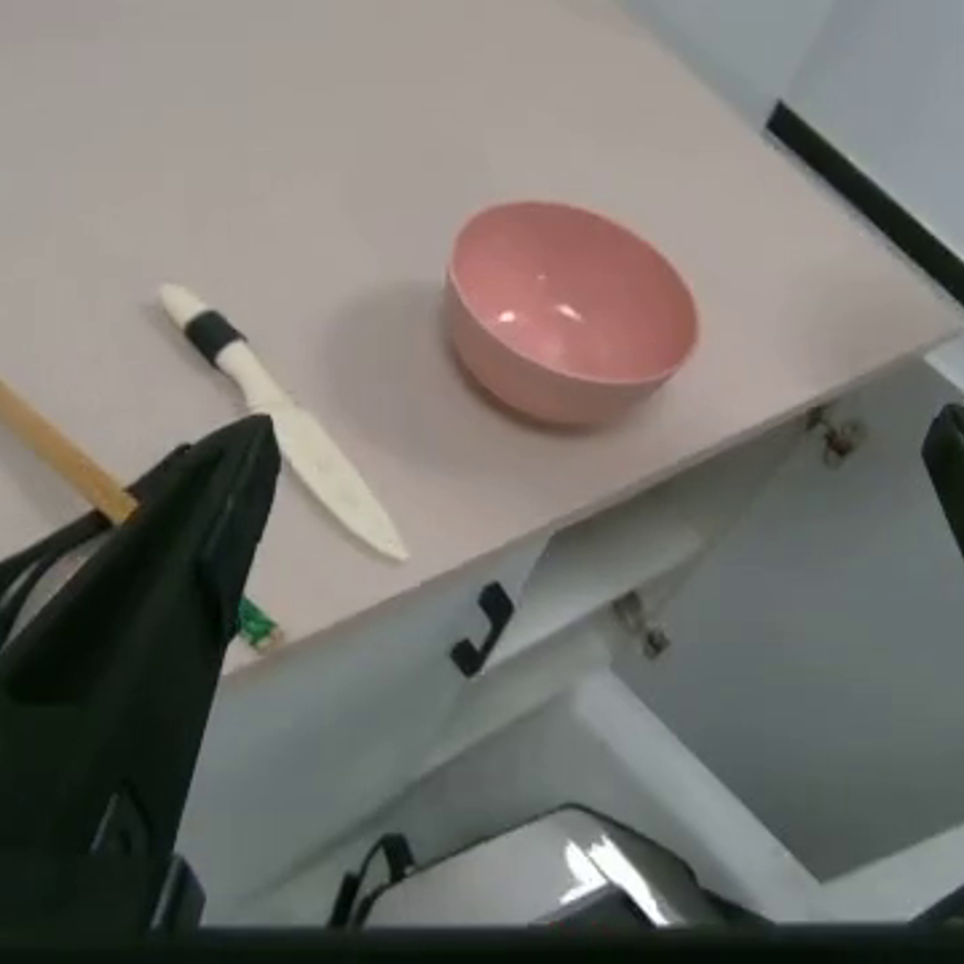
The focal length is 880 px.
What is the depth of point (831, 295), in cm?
69.7
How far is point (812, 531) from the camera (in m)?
0.887
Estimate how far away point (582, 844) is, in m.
0.952
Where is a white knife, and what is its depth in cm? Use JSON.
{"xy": [314, 456], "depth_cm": 44.3}
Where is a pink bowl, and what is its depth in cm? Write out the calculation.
Location: (569, 298)
Endpoints: (454, 260), (675, 371)
Apparent span = √((675 − 454)² + (371 − 260)²) = 247 px
Actual span ≈ 14.0 cm
Distance = focal length × actual span / apparent span = 880 × 14.0 / 247 = 49.9 cm
